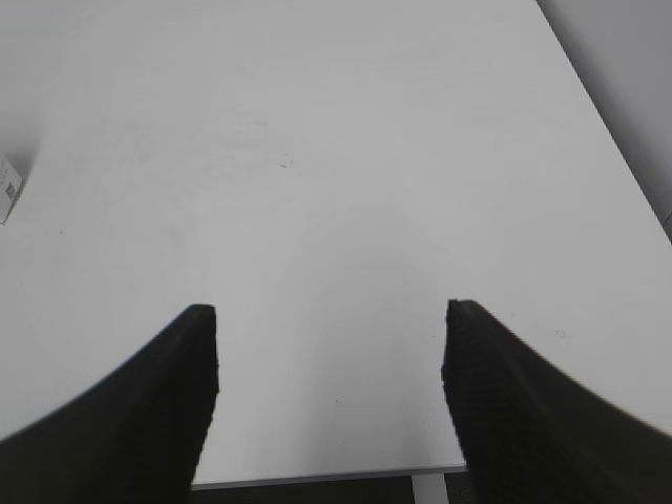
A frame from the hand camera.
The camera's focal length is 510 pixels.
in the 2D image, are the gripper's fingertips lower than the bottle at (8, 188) yes
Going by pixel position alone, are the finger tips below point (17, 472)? no
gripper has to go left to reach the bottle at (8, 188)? yes
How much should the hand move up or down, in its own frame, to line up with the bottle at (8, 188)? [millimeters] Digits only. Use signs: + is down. 75
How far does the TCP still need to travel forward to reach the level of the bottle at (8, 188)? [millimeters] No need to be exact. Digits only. 324
